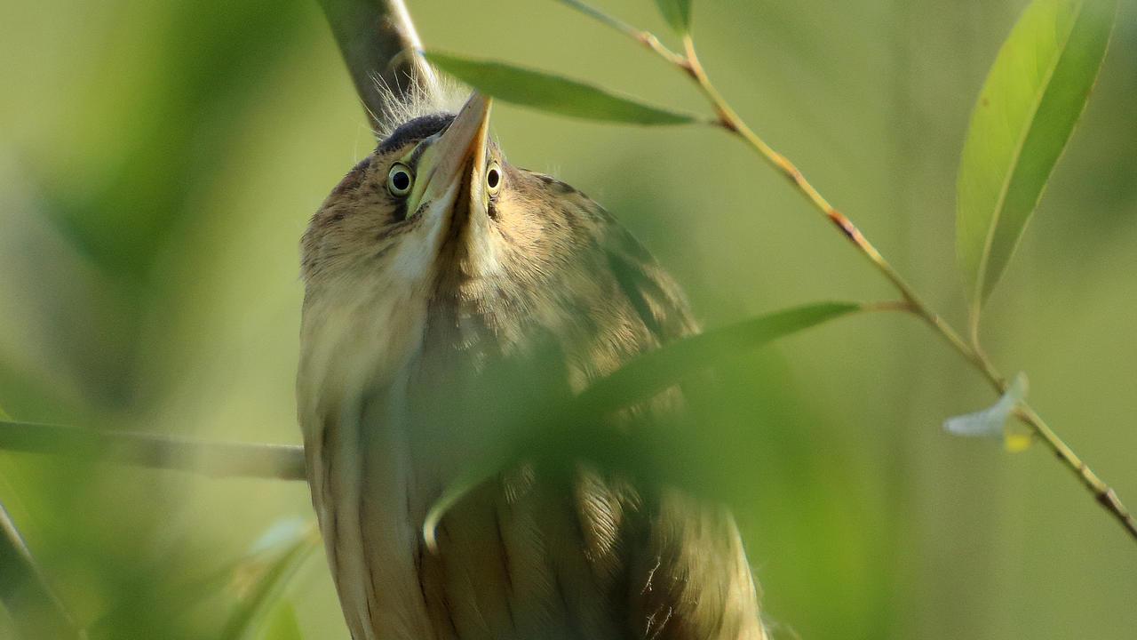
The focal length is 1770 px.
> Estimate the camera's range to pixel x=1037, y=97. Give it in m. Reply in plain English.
The range from the camera to pixel x=1037, y=97 is 0.435 m.
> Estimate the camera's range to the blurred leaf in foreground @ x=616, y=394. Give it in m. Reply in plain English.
The range from the camera to the blurred leaf in foreground @ x=616, y=394 is 0.404 m.
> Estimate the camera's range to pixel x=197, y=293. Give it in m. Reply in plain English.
The range from the camera to pixel x=197, y=293 is 0.367 m.
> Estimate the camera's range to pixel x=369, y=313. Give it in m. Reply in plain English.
The range from the camera to pixel x=369, y=313 is 0.580 m.
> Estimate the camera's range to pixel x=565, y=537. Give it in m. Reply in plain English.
The range from the camera to pixel x=565, y=537 is 0.542 m.
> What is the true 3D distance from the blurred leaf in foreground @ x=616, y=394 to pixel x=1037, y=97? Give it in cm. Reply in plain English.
The blurred leaf in foreground @ x=616, y=394 and pixel x=1037, y=97 are 13.1 cm apart.
